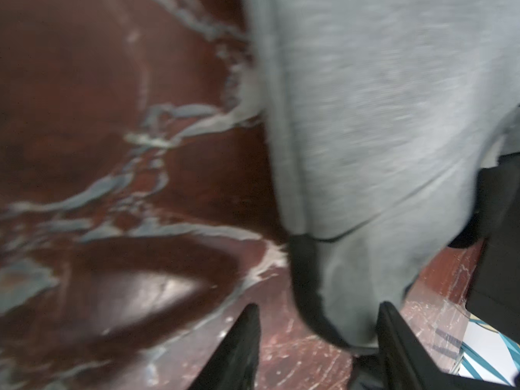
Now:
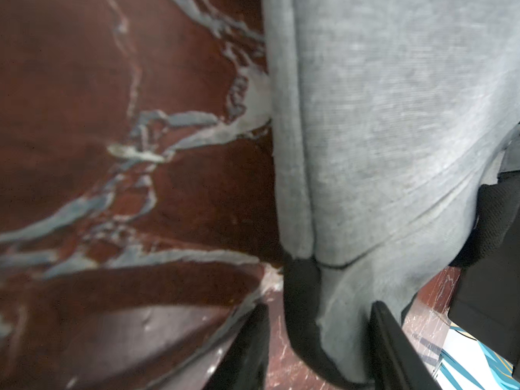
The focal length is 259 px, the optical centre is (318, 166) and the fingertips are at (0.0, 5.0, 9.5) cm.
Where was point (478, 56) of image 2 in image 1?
[448, 52]
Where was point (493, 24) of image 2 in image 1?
[460, 22]
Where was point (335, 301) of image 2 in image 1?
[332, 273]
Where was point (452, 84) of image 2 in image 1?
[424, 78]
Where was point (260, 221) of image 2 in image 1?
[259, 201]
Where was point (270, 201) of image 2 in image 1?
[266, 183]
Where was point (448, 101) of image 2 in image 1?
[421, 94]
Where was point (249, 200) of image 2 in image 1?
[247, 182]
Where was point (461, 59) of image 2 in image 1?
[429, 56]
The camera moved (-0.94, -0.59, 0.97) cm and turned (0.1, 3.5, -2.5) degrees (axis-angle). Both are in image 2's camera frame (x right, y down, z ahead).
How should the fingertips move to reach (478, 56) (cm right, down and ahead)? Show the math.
Match in image 1: (448, 52)
Lens distortion: small
Corrected for the turn = (448, 52) rotated by (-0.1, -3.5, 2.5) degrees = (433, 61)
Parallax in x = 433 − 478 = -45 px
Pixels from centre = 433 − 318 = 115 px
Depth = (focal length × move right − pixels from centre × move ahead) / parallax = (259 × (-0.94) − 115 × 0.97) / (-45) = (-243.46 − 111.55) / (-45) = -355.01 / (-45) = 7.9 cm
Right of the camera ≈ 4.9 cm
Down from the camera ≈ -3.1 cm
Offset = (right, down, depth) − fingertips = (4.9, -3.1, 7.9) − (0.0, 5.0, 9.5) = (4.9, -8.1, -1.6) cm
Between the fingers? no
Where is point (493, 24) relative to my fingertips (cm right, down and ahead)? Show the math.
Match in image 1: (460, 22)
Lens distortion: small
Corrected for the turn = (460, 22) rotated by (-0.1, -3.5, 2.5) degrees = (446, 33)
Parallax in x = 446 − 493 = -47 px
Pixels from centre = 446 − 318 = 128 px
Depth = (focal length × move right − pixels from centre × move ahead) / parallax = (259 × (-0.94) − 128 × 0.97) / (-47) = (-243.46 − 124.16) / (-47) = -367.62 / (-47) = 7.8 cm
Right of the camera ≈ 5.3 cm
Down from the camera ≈ -4.0 cm
Offset = (right, down, depth) − fingertips = (5.3, -4.0, 7.8) − (0.0, 5.0, 9.5) = (5.3, -9.0, -1.7) cm
Between the fingers? no
